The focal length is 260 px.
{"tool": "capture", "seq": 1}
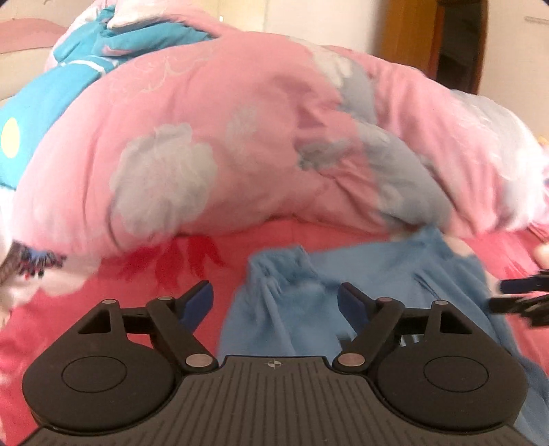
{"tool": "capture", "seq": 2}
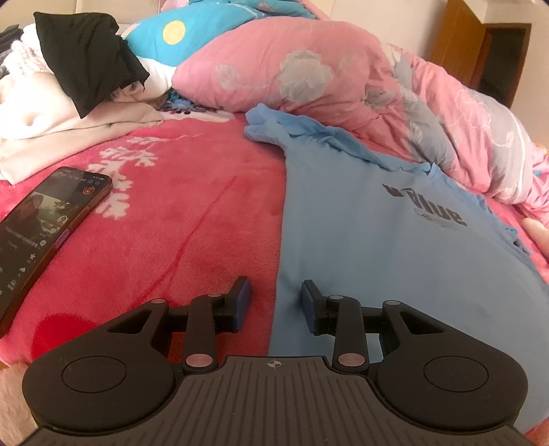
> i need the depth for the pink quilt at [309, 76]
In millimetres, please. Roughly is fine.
about 377 mm
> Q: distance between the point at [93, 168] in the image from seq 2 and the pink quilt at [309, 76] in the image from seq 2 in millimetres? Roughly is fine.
about 352 mm
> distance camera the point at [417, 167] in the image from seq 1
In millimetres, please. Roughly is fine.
about 317 mm
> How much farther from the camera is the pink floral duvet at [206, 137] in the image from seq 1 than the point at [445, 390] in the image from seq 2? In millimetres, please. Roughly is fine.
166 mm
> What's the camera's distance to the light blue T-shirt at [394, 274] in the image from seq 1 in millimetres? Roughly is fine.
about 293 mm
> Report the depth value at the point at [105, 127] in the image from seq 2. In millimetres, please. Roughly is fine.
about 246 mm
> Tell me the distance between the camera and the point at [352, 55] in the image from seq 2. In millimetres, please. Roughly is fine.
about 379 mm
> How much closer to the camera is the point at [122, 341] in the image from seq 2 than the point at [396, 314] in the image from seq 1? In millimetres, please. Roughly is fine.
23 mm
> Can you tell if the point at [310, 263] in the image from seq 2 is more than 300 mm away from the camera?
no
